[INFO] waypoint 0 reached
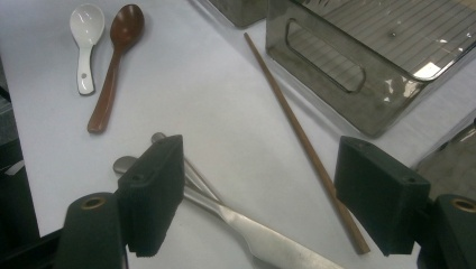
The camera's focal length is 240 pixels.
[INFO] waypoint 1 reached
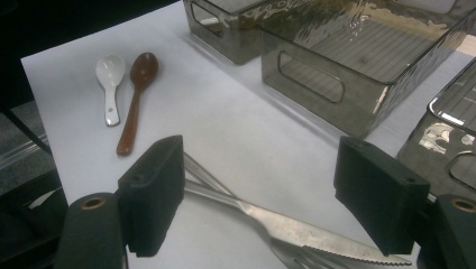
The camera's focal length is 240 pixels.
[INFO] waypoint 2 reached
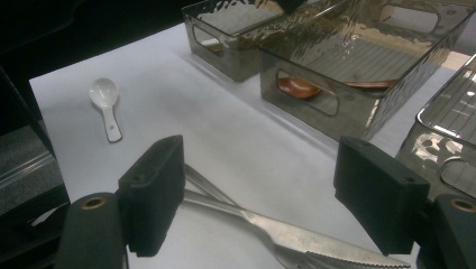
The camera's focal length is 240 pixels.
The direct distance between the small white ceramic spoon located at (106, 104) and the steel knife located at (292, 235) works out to 32.2 cm.
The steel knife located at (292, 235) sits 19.7 cm from the camera.
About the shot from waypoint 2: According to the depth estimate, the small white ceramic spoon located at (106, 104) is 36.6 cm from the camera.
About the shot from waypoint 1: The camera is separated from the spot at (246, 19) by 30.8 cm.
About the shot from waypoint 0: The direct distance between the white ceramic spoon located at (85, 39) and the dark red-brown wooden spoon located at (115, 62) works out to 6.5 cm.
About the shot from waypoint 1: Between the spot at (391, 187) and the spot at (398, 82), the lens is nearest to the spot at (391, 187).
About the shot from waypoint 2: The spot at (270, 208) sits 23.2 cm from the camera.
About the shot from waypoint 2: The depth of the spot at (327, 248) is 18.6 cm.
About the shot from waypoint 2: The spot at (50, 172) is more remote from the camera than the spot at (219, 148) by 86.1 cm.
